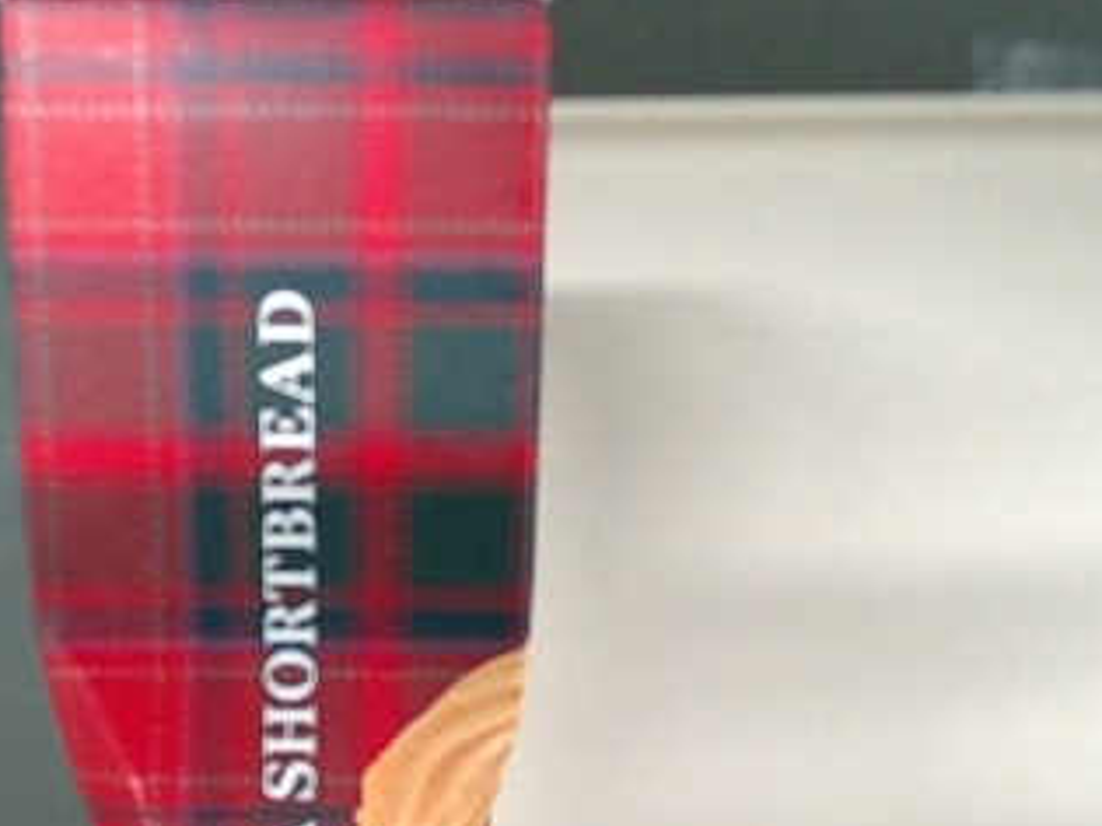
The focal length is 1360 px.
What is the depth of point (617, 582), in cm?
31.5
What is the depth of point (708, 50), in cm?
30.2
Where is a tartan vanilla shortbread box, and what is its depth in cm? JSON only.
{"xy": [278, 169], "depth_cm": 10.1}
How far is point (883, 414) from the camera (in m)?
0.313
